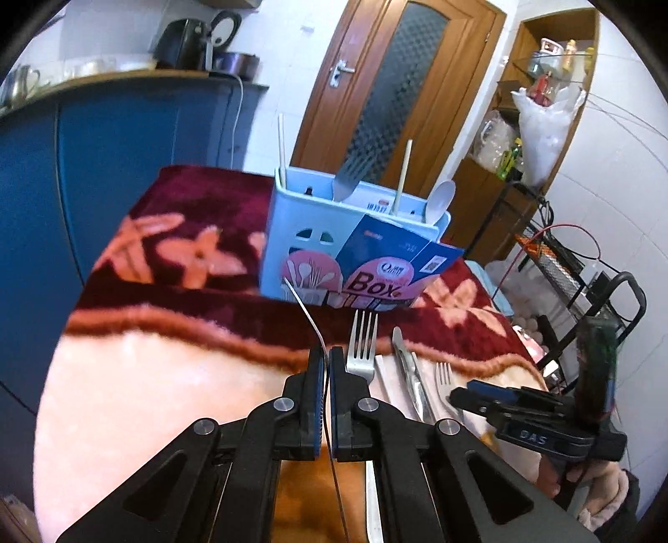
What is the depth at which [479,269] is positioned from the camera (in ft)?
2.002

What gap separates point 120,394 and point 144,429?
3.1 cm

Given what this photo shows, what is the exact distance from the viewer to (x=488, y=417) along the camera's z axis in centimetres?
16.2

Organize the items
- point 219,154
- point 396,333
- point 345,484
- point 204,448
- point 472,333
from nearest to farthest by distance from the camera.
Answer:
point 204,448 → point 345,484 → point 396,333 → point 472,333 → point 219,154

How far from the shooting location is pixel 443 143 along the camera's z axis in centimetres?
122.7

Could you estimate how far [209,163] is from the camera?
99.0 centimetres

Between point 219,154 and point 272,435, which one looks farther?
point 219,154

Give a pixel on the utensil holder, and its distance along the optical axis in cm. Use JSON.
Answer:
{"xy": [292, 233], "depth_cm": 19.7}

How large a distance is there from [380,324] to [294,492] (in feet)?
0.591

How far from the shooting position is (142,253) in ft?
0.742

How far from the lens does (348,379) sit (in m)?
0.093

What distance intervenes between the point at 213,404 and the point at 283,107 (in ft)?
5.028

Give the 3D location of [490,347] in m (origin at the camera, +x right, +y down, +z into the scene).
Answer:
(0.217, 0.082, 0.289)

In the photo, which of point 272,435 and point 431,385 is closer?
point 272,435

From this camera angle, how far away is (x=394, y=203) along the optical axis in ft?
0.840

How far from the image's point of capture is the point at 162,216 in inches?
10.70

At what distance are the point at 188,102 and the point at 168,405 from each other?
3.004 ft

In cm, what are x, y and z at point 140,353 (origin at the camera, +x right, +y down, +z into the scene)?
(-14.1, 5.0, 15.1)
